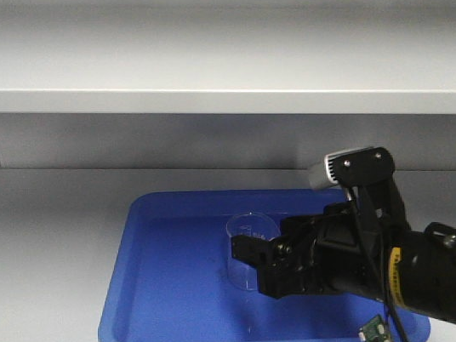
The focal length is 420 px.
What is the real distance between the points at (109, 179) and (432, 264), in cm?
55.2
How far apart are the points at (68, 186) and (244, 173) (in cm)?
29.7
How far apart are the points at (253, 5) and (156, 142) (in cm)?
28.3
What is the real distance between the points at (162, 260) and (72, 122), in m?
0.316
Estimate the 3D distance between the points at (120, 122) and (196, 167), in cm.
15.6
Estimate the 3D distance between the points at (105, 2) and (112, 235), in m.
0.344
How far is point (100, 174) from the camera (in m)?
0.726
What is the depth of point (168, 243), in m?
0.563
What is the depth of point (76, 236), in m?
0.583
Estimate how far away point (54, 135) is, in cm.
72.9
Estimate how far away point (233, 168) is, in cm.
75.1
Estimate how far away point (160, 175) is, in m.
0.725
